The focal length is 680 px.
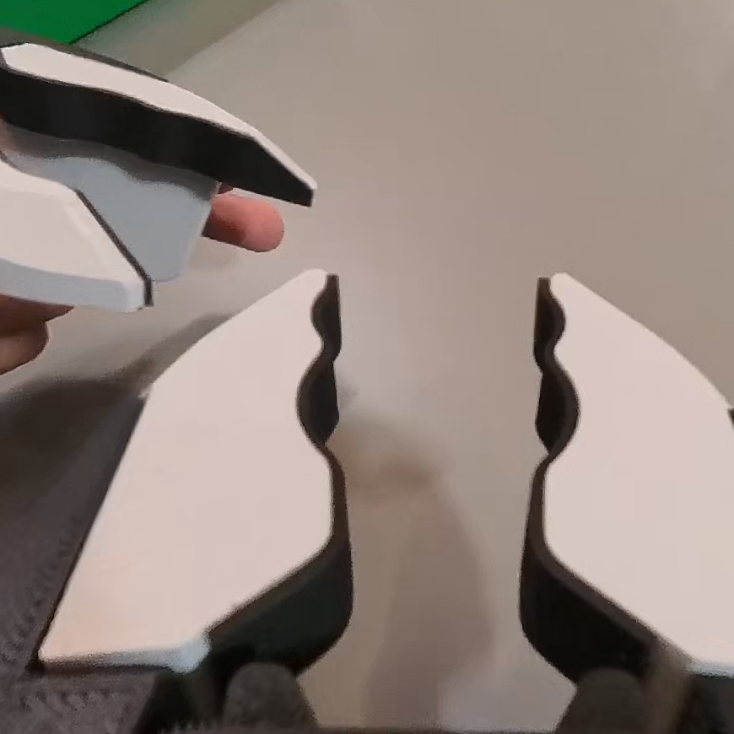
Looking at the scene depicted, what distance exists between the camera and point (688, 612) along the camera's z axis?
0.066 metres

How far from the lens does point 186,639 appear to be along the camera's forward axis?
0.069m

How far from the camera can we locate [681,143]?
0.255m

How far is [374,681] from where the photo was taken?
0.579ft

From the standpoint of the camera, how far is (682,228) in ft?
0.760

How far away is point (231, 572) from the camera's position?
74mm

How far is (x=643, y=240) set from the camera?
0.762 ft

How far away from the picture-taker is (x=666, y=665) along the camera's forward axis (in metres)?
0.063

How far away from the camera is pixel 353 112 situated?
12.43 inches
